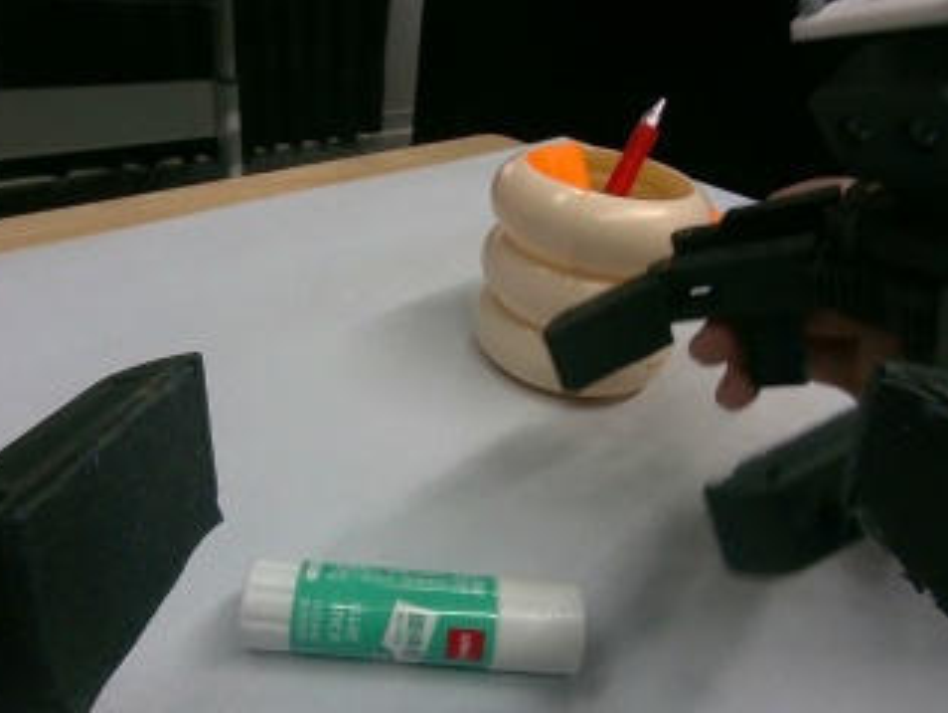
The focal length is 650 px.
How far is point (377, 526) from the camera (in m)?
0.231
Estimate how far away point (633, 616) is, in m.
0.214
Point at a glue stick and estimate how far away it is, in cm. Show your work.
Location: (412, 616)
Edge pixels: (239, 601), (586, 631)
Apparent size = sqrt((586 - 239)**2 + (631 - 601)**2) = 348 px
Real size ~ 9.7 cm
Depth = focal length * real size / apparent size = 650 * 9.7 / 348 = 18.1 cm
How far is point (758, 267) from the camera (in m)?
0.187
